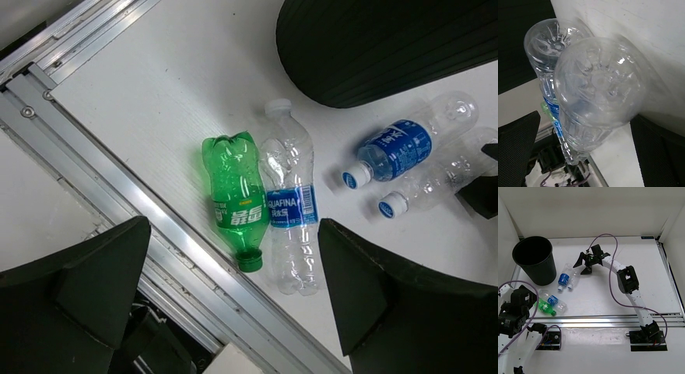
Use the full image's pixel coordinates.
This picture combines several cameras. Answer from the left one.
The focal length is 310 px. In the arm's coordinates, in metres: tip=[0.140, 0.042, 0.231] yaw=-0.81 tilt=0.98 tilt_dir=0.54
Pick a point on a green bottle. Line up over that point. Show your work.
Green bottle: at (236, 199)
Going straight down, the gripper lands at: (180, 214)
Gap right in the image ≈ 0.050 m
Gap up in the image ≈ 0.018 m
Image right, in the arm's axes = (cos(yaw), sin(yaw)) = (cos(-0.81), sin(-0.81)) = (0.689, -0.724)
Image up, in the arm's axes = (-sin(yaw), cos(yaw)) = (0.724, 0.689)
Move = gap right × image right + gap up × image up = 0.050 × (0.689, -0.724) + 0.018 × (0.724, 0.689) = (0.047, -0.024) m
Goal = tip + move = (0.140, 0.042) + (0.047, -0.024) = (0.187, 0.018) m
Distance to move = √(0.047² + (-0.024)²) = 0.053 m
Lined up already (within 0.02 m)? 0.053 ≥ 0.02, so no
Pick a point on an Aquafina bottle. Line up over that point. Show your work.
Aquafina bottle: at (289, 214)
Going straight down, the gripper lands at: (180, 214)
Gap right in the image ≈ 0.112 m
Gap up in the image ≈ 0.002 m
Image right, in the arm's axes = (cos(yaw), sin(yaw)) = (cos(-0.81), sin(-0.81)) = (0.689, -0.724)
Image up, in the arm's axes = (-sin(yaw), cos(yaw)) = (0.724, 0.689)
Move = gap right × image right + gap up × image up = 0.112 × (0.689, -0.724) + 0.002 × (0.724, 0.689) = (0.079, -0.080) m
Goal = tip + move = (0.140, 0.042) + (0.079, -0.080) = (0.219, -0.038) m
Distance to move = √(0.079² + (-0.080)²) = 0.112 m
Lined up already (within 0.02 m)? 0.112 ≥ 0.02, so no
